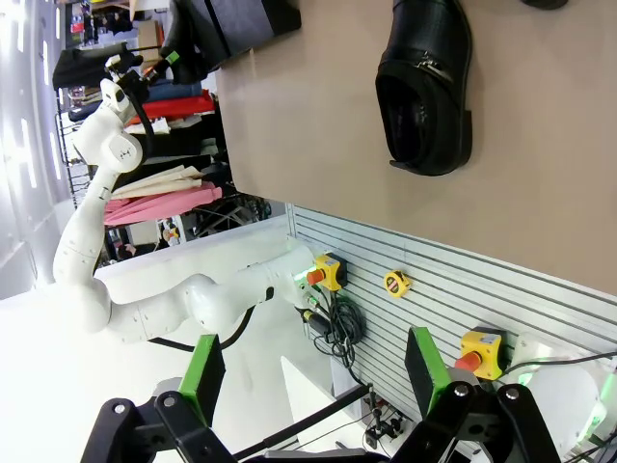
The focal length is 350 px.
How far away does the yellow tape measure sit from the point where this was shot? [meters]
About 0.760m from the camera.

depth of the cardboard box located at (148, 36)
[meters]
I'd estimate 5.204m.

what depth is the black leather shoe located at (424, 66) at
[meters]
Its depth is about 0.318m.

